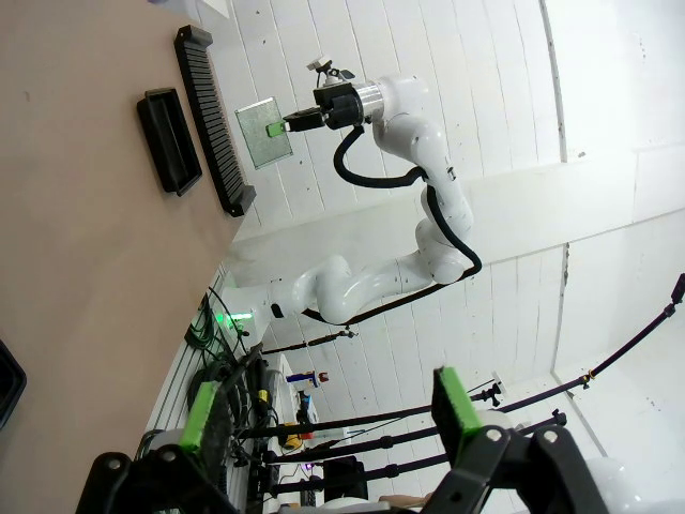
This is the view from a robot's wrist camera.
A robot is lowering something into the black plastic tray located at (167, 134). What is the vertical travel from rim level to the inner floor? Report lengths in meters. 0.023 m.
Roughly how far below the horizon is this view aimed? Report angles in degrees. 3°.
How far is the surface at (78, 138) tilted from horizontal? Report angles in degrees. 0°.
